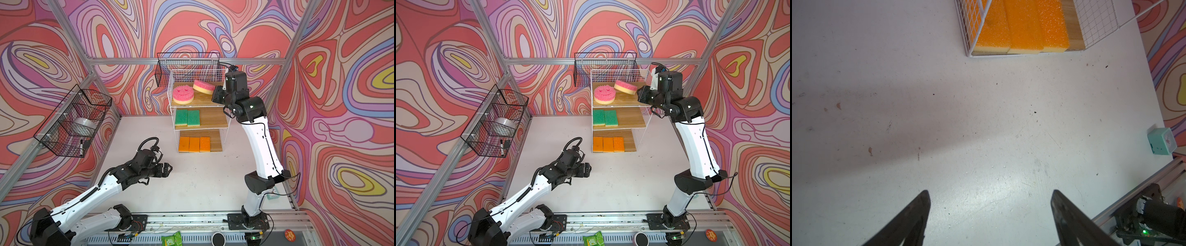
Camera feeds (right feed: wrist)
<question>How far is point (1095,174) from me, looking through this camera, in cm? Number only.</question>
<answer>31.6</answer>
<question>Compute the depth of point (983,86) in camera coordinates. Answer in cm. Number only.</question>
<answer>24.2</answer>
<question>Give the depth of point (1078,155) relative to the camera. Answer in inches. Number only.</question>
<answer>12.0</answer>
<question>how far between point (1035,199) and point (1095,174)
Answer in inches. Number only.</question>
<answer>6.7</answer>
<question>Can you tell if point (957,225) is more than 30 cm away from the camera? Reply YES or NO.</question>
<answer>NO</answer>
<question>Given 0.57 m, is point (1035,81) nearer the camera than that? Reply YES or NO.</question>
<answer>YES</answer>
